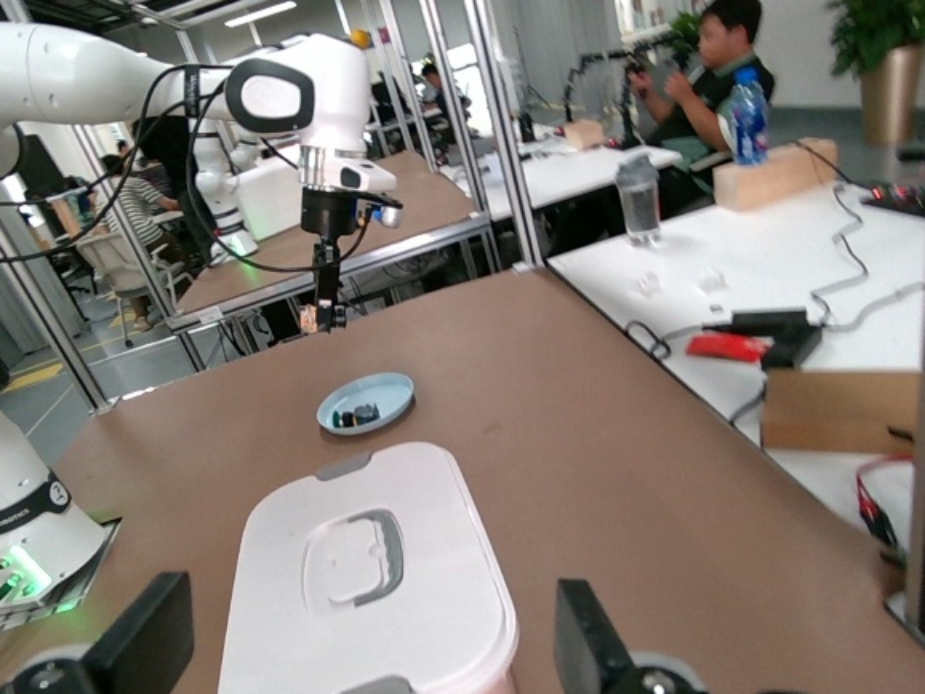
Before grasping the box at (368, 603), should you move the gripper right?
no

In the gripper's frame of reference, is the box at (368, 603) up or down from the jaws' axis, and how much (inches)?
6.9 in down relative to the gripper axis.

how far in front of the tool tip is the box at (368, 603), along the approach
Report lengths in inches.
Around 12.8 in forward.

